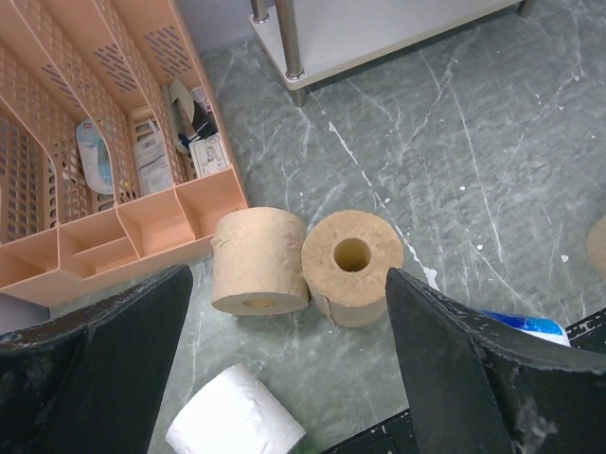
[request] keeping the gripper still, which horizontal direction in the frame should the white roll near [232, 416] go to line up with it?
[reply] Right.
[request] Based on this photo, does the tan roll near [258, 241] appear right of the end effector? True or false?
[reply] False.
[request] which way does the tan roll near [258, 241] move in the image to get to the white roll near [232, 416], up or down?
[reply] Down.
